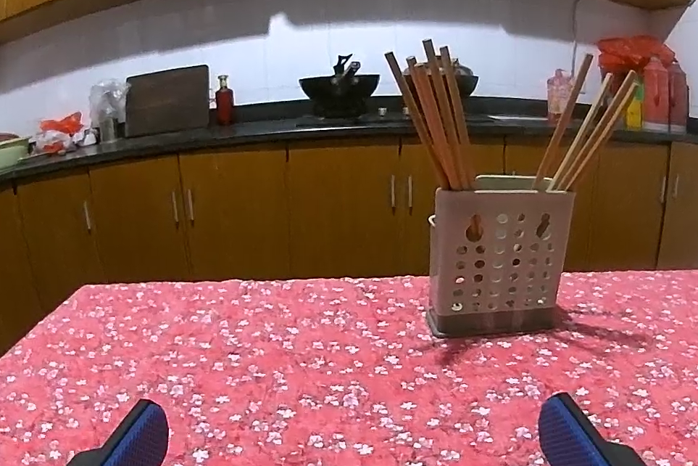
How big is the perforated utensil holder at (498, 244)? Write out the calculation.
Actual size: about 15.7 cm
Edges: (499, 334), (502, 177)
Apparent size = sqrt((502 - 499)^2 + (334 - 177)^2) = 157 px
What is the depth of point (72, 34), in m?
1.708
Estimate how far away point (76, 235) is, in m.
1.494
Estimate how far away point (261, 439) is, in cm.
29.8
